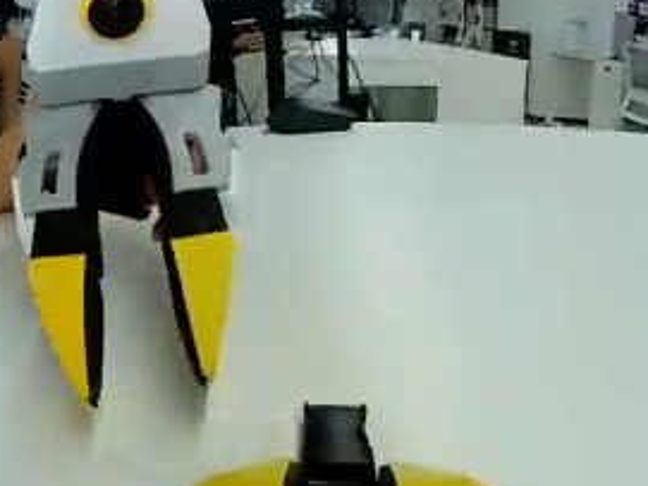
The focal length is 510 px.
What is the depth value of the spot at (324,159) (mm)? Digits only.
446
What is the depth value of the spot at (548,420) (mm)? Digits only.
149
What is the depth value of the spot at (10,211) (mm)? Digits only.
349
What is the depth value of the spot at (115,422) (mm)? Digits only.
155
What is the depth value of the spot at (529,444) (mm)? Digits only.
140
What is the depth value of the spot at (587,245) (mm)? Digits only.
271
